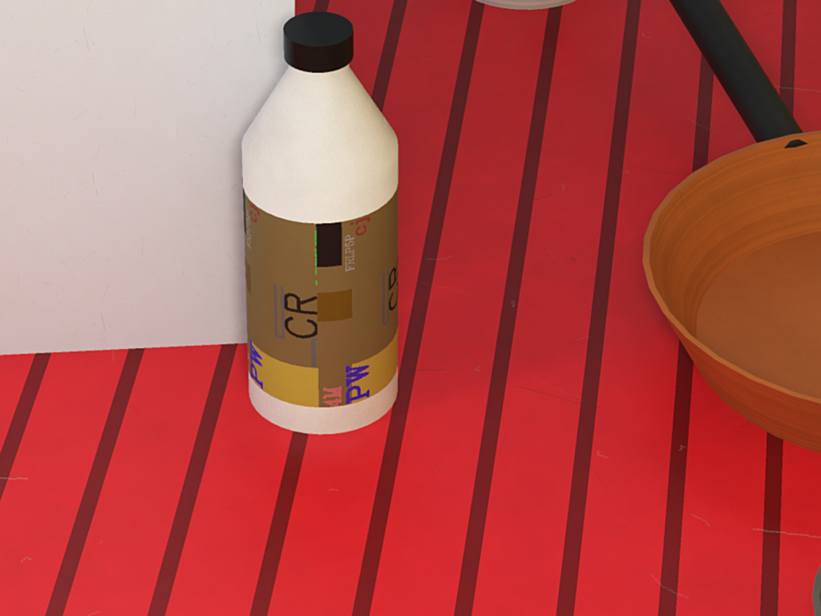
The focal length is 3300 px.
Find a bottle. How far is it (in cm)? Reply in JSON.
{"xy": [321, 240], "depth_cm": 142.7}
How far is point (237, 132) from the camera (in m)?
1.479
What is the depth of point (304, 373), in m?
1.468
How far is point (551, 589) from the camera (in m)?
1.398
